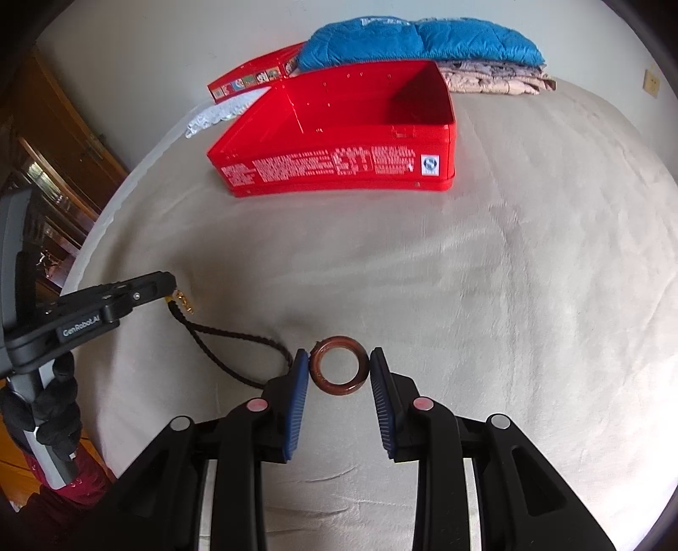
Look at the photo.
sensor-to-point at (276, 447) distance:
6 cm
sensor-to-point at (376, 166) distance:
21 cm
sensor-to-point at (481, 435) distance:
6 cm
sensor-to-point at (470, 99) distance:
28 cm
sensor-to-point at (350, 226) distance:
21 cm
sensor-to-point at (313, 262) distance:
21 cm
